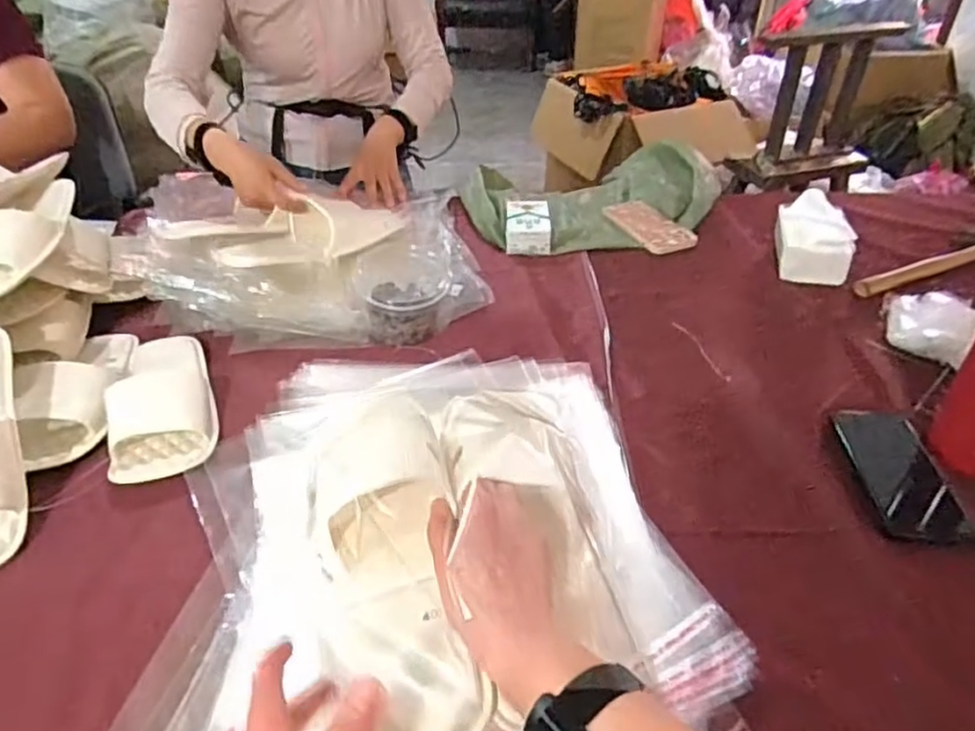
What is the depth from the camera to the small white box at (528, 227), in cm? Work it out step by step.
Edge pixels: (528, 200), (528, 255)
Physical size across the line of sight ≈ 8.7 cm
Size in pixels = 255 − 200 = 55 px
Focal length ≈ 670 px
Depth = focal length × physical size / size in pixels = 670 × 8.7 / 55 = 106.0 cm
